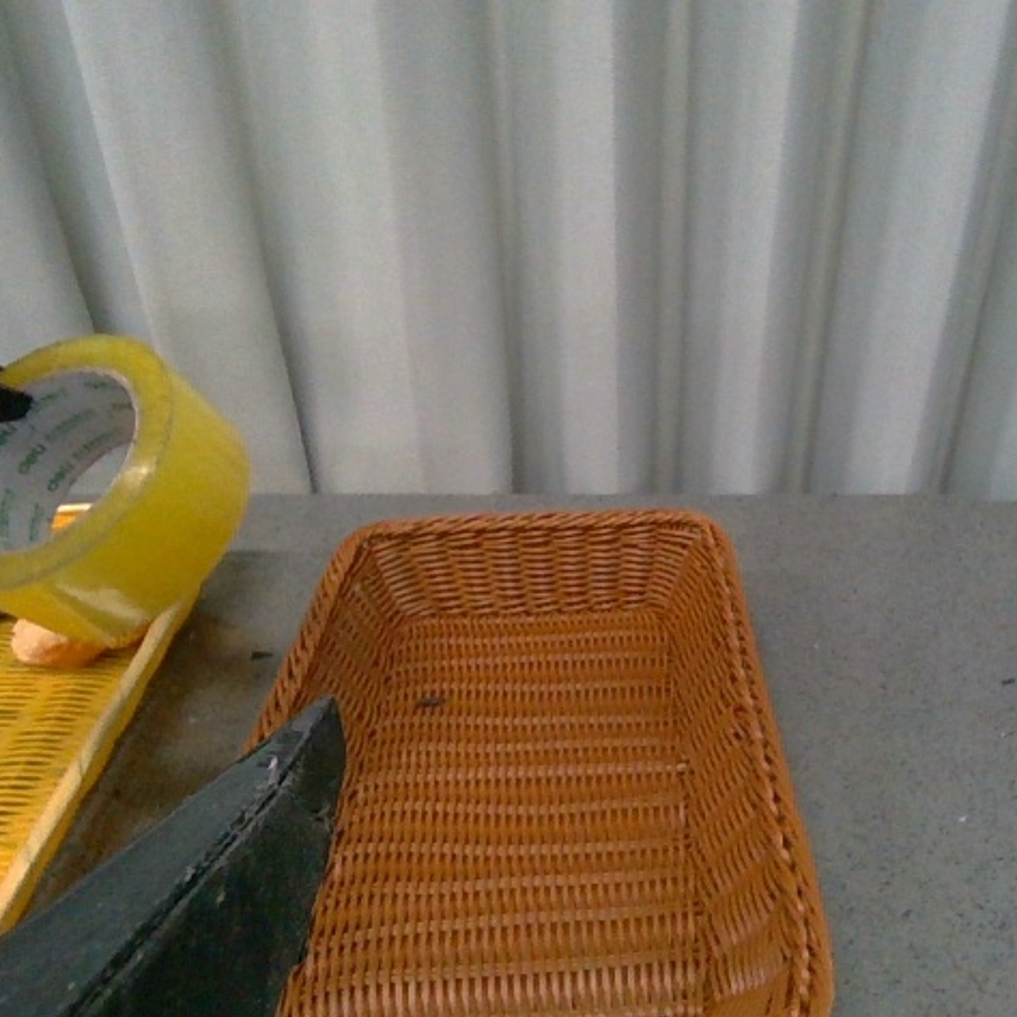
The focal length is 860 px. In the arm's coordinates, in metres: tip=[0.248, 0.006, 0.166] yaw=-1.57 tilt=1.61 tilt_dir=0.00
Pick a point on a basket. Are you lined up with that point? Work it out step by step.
Basket: at (570, 839)
Where the gripper would land if it went straight down: below the image
Error right in the image ≈ -0.034 m
Error up in the image ≈ 0.210 m
Image right, in the arm's axes = (cos(yaw), sin(yaw)) = (cos(-1.57), sin(-1.57)) = (0.001, -1.000)
Image up, in the arm's axes = (-sin(yaw), cos(yaw)) = (1.000, 0.001)
Move = error right * image right + error up * image up = -0.034 * (0.001, -1.000) + 0.210 * (1.000, 0.001) = (0.210, 0.034) m
Goal = tip + move = (0.248, 0.006) + (0.210, 0.034) = (0.458, 0.040) m
Length of the move = sqrt(0.210^2 + 0.034^2) = 0.213 m
Lined up (within 0.02 m)? 0.213 >= 0.02, so no
